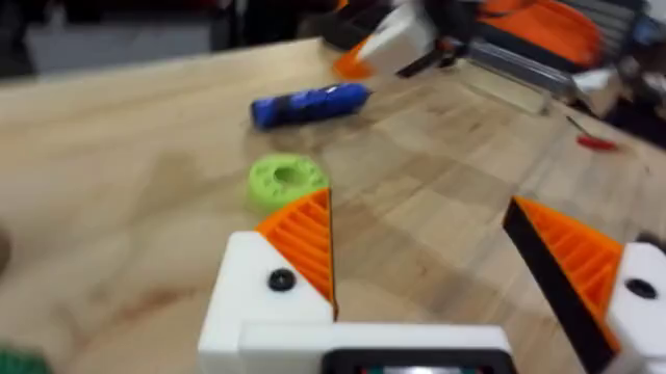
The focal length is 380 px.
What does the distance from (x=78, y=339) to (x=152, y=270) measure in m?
0.070

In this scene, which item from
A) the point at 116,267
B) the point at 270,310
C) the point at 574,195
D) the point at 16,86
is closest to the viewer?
the point at 270,310

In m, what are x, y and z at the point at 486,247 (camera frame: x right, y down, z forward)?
(0.179, 0.065, 0.433)

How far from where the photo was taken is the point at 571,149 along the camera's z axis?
689 millimetres

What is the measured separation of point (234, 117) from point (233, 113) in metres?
0.013

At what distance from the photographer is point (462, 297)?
0.369 meters

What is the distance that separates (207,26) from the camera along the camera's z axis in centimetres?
152.7

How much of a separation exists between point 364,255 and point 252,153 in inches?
7.75

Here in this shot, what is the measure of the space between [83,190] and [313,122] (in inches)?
12.26

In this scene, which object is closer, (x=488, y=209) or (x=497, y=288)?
(x=497, y=288)

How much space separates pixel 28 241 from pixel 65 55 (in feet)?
4.314

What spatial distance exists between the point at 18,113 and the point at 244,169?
271mm

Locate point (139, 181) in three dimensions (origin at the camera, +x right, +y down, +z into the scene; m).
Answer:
(-0.198, -0.010, 0.394)

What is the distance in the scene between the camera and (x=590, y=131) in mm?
775

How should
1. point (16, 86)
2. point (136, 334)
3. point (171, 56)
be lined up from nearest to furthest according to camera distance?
point (136, 334), point (16, 86), point (171, 56)

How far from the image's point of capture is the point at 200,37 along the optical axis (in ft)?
5.027

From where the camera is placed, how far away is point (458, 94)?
0.782 m

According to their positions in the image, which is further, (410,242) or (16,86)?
(16,86)

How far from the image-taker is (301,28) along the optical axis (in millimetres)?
2492

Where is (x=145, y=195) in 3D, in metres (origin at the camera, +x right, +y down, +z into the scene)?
(-0.185, 0.005, 0.379)

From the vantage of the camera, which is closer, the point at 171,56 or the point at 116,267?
the point at 116,267

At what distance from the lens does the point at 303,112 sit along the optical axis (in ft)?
1.768

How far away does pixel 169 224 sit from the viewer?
14.05 inches
